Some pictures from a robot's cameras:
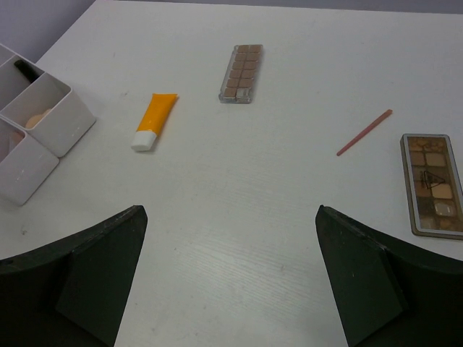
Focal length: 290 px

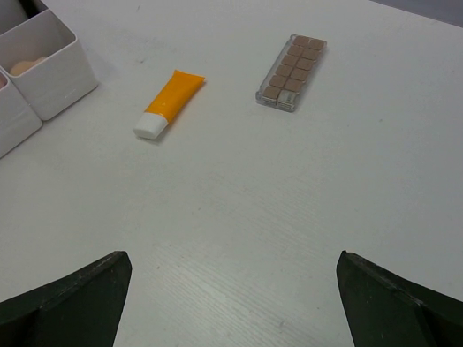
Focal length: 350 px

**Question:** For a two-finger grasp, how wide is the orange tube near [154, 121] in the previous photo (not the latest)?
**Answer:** 35 mm

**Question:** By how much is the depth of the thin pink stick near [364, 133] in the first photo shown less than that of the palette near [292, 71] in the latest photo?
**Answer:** 69 mm

